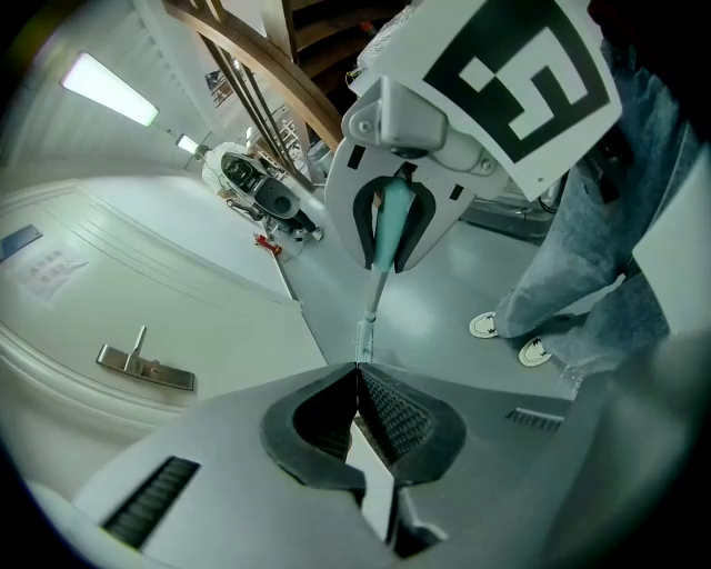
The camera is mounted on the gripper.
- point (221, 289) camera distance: 1.029 metres
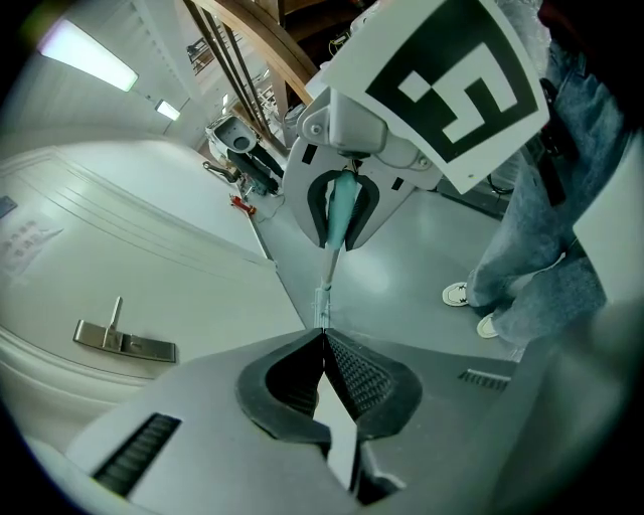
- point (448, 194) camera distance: 0.844 metres
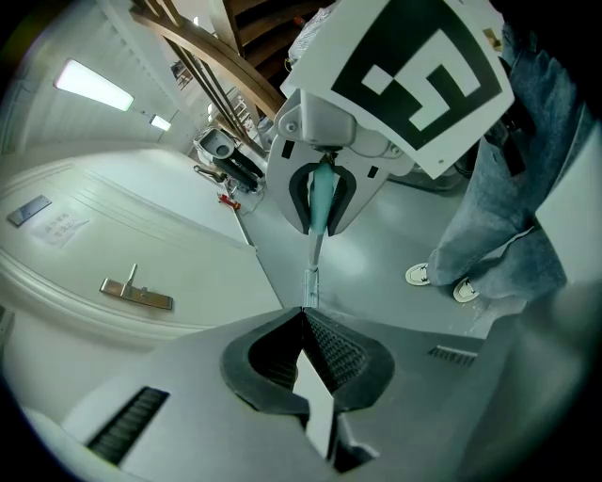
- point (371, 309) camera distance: 0.819 metres
